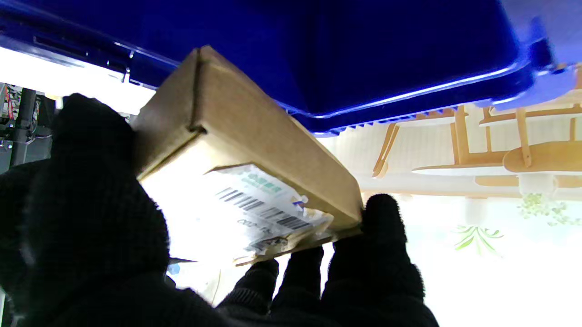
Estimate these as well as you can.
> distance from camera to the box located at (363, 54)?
21.8 cm.
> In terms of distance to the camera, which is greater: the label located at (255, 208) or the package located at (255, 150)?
The label.
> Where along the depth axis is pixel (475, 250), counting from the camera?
43.5 cm.
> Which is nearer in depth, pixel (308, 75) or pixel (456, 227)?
Pixel (308, 75).
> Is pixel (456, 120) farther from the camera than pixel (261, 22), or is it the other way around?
Pixel (456, 120).
